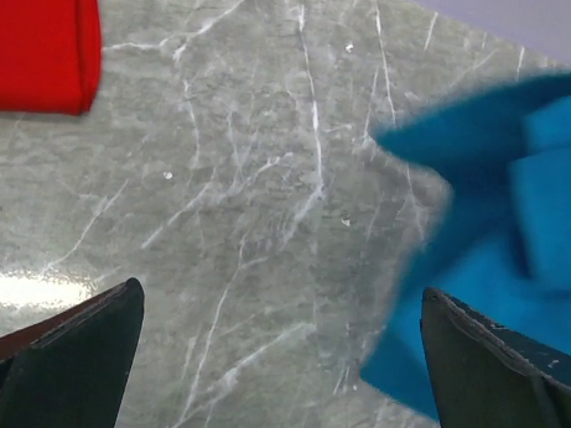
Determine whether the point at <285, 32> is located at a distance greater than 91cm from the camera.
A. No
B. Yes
A
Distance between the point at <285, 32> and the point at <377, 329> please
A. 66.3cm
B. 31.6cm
B
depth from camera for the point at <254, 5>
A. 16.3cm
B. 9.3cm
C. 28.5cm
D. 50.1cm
D
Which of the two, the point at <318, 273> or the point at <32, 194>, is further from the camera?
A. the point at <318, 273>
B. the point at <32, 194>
A
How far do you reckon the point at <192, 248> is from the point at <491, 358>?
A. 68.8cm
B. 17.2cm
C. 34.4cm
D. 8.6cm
C
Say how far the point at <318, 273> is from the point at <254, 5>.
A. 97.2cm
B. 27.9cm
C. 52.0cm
B
